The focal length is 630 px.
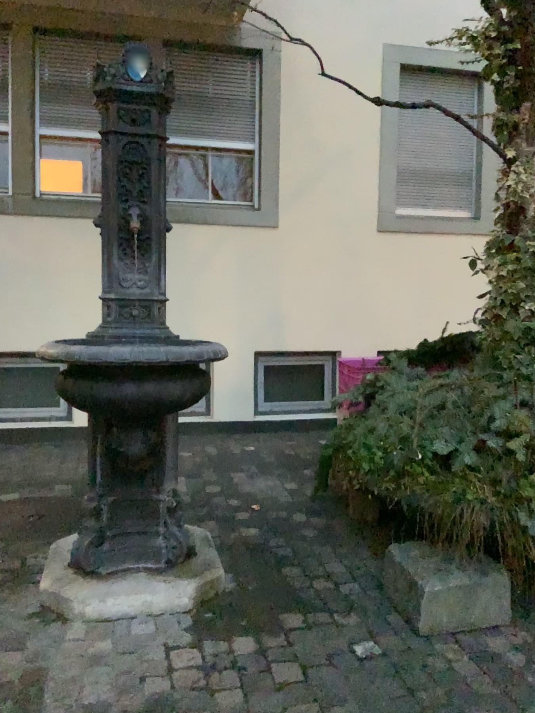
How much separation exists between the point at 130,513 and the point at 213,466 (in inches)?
64.5

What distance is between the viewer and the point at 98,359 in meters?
2.01

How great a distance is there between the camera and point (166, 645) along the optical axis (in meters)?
2.16

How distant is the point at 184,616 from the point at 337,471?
1187mm

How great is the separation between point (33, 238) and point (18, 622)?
3204 millimetres

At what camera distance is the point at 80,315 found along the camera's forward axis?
4.83 m

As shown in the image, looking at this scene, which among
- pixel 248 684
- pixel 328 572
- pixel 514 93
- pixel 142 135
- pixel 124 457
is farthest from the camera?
pixel 514 93

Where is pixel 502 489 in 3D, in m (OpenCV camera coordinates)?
(0.88, 0.50, 2.37)

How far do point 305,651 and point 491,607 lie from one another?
73cm

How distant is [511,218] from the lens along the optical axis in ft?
10.4

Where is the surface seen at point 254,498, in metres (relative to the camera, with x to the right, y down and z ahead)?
(-0.07, 0.81, 3.62)

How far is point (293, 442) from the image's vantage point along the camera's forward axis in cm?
490

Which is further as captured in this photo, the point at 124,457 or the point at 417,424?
the point at 417,424

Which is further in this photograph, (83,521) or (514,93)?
(514,93)

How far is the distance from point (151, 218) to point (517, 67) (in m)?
1.89

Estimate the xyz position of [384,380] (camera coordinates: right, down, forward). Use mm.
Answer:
(614, 125, 3299)

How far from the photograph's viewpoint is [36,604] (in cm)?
239

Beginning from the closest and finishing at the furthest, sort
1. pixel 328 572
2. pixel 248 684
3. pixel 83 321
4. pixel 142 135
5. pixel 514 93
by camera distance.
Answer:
pixel 248 684 → pixel 142 135 → pixel 328 572 → pixel 514 93 → pixel 83 321

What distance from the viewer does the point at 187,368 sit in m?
2.11

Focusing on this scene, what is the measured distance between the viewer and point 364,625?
2.33m

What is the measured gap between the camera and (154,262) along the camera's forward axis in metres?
2.55

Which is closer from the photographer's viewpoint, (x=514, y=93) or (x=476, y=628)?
(x=476, y=628)

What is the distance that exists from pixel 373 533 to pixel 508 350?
1.10 m
